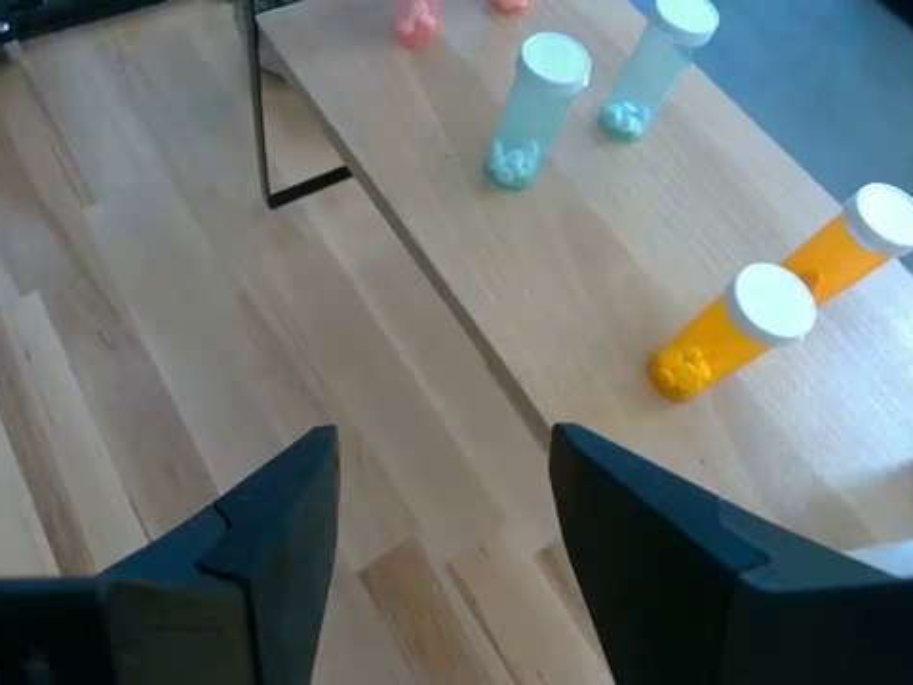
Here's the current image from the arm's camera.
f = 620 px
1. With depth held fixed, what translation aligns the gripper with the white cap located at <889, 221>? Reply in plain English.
It needs 0.156 meters right and 0.022 meters up.
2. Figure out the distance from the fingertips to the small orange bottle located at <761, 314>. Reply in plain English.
Distance is 0.129 meters.
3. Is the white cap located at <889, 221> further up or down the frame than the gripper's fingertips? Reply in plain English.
In the frame, the white cap located at <889, 221> appears further up.
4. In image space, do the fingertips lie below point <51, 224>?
Yes.
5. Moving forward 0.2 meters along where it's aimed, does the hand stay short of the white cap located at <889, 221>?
no
